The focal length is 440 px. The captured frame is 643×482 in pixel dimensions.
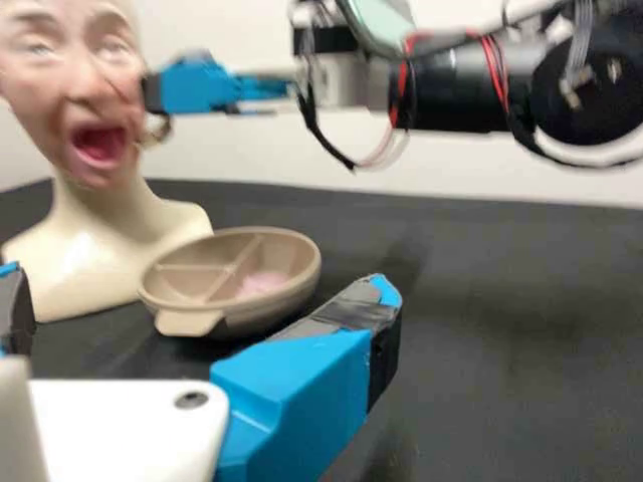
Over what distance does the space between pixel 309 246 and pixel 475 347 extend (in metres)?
0.186

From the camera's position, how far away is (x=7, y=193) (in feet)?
3.143

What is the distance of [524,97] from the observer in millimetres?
259

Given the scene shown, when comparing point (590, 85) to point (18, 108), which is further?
point (18, 108)

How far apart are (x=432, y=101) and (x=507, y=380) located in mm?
202

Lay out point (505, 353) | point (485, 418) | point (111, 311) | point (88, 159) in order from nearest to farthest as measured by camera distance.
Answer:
point (485, 418) < point (505, 353) < point (88, 159) < point (111, 311)

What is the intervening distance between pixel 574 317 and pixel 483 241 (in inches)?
6.18

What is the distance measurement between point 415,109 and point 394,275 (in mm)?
210

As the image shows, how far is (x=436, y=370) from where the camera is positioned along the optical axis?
332 mm

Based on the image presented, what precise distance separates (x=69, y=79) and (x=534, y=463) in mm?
432

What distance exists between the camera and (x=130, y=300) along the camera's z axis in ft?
1.552

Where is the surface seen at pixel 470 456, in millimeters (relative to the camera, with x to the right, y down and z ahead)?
(89, 128, 264)

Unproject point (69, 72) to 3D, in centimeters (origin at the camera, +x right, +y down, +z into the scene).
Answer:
(-20.4, -13.7, 36.0)

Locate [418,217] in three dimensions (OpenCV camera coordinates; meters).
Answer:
(0.133, -0.033, 0.601)

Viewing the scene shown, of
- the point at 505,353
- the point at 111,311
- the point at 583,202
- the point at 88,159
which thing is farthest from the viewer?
the point at 583,202

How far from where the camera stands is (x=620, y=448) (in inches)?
10.20

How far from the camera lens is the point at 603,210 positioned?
1.854 feet

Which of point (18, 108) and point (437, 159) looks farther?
point (437, 159)

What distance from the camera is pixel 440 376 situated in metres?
0.326

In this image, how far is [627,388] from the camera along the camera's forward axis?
0.299 meters

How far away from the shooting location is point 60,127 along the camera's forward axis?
0.379 meters

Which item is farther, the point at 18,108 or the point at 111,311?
the point at 111,311

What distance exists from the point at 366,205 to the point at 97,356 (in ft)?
1.346
